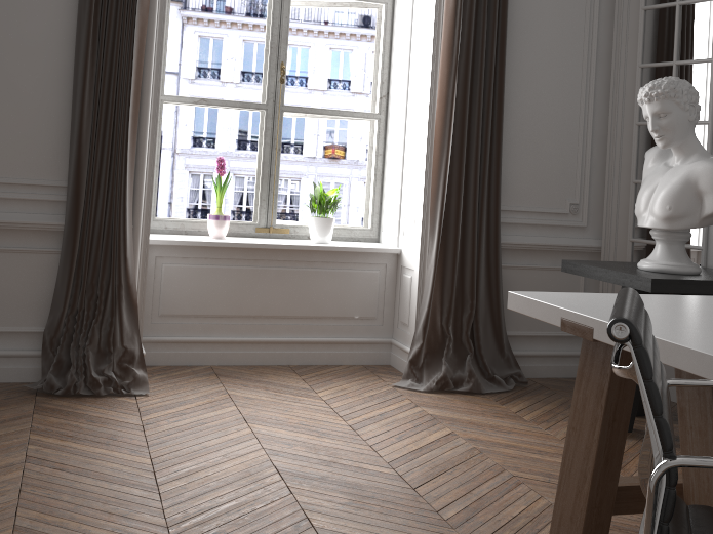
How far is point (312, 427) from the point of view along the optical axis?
4071 millimetres

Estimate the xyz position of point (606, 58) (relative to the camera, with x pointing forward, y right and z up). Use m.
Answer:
(5.32, 1.51, 1.25)

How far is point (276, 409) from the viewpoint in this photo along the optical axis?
4334 mm

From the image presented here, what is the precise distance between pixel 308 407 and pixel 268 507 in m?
1.30

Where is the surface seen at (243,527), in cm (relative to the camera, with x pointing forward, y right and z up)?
(294, -35, -79)

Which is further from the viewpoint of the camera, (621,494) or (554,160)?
(554,160)

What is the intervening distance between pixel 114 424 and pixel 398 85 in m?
2.66

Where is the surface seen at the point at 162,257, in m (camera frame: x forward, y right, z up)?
(5.04, -1.07, 0.05)

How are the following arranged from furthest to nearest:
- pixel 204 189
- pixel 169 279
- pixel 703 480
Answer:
pixel 204 189, pixel 169 279, pixel 703 480

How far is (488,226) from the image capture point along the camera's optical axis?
5.10 m

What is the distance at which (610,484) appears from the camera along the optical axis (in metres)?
2.78

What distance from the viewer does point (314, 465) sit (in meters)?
3.57

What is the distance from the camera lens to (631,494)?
287 cm

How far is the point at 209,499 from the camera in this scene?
3.15m

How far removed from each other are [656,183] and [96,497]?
9.09 feet

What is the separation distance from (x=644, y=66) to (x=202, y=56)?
14.3ft

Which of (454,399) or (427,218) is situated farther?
(427,218)

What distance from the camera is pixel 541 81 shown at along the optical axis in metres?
5.21

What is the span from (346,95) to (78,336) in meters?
4.56

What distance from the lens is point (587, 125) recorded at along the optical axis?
17.5 feet

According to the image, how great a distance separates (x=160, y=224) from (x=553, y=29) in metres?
2.58

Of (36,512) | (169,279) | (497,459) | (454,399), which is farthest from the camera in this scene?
(169,279)
